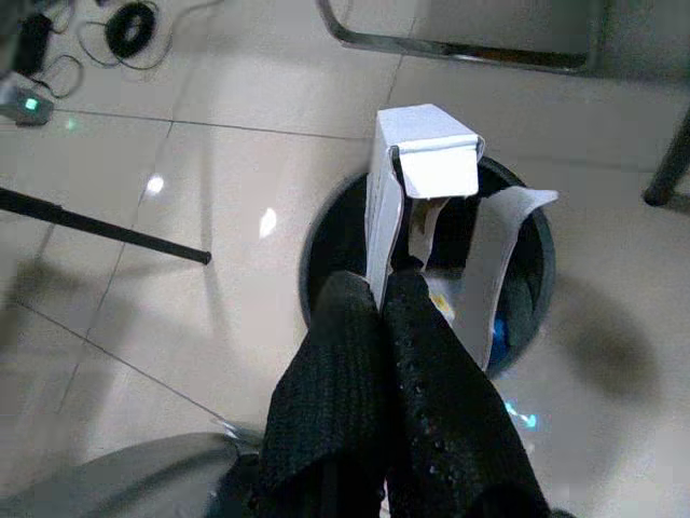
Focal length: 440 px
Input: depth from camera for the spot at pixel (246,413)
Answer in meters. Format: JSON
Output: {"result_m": 0.747}
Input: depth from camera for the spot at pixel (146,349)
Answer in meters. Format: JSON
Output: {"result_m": 0.890}
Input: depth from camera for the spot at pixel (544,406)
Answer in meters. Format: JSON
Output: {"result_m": 0.558}
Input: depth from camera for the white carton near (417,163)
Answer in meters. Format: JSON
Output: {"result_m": 0.081}
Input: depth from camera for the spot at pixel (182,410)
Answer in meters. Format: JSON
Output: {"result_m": 0.817}
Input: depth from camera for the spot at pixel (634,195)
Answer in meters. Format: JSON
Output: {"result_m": 0.563}
